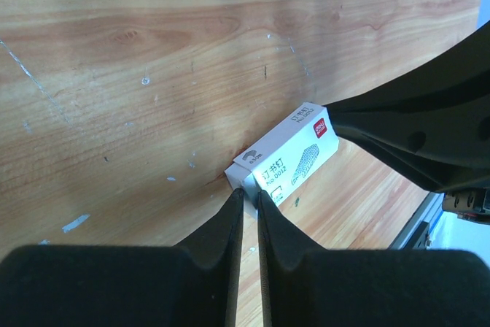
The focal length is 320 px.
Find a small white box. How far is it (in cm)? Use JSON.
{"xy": [275, 164], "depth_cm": 15.2}
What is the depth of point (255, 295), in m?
0.19
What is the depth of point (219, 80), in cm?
13.7
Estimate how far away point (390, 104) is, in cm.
13.6
